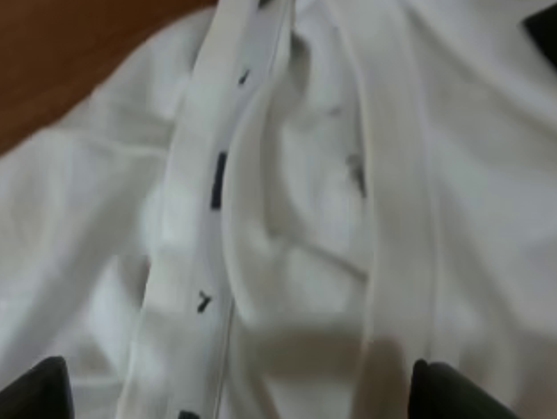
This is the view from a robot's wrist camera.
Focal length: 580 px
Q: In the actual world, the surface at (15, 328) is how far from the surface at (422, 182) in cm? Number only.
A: 10.0
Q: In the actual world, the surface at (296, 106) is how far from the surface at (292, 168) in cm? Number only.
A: 1.6
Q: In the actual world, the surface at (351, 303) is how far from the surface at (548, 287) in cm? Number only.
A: 3.9
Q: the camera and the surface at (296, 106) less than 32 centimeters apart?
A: Yes.
